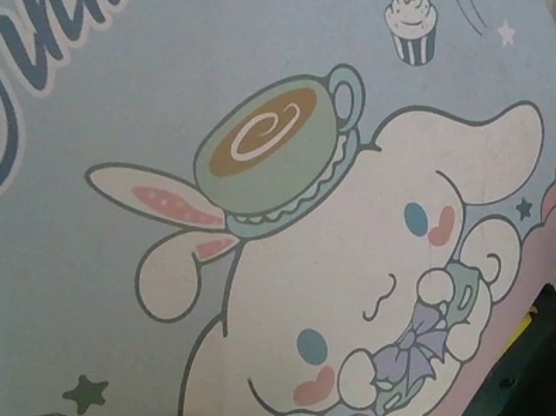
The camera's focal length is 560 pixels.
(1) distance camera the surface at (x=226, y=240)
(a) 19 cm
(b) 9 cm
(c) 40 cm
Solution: b
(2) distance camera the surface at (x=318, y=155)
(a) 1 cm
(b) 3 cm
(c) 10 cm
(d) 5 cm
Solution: c
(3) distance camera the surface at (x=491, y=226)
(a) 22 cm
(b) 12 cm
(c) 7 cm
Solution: b
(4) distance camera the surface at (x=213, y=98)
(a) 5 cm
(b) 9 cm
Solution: b
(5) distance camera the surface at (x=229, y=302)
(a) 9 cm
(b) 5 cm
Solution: a
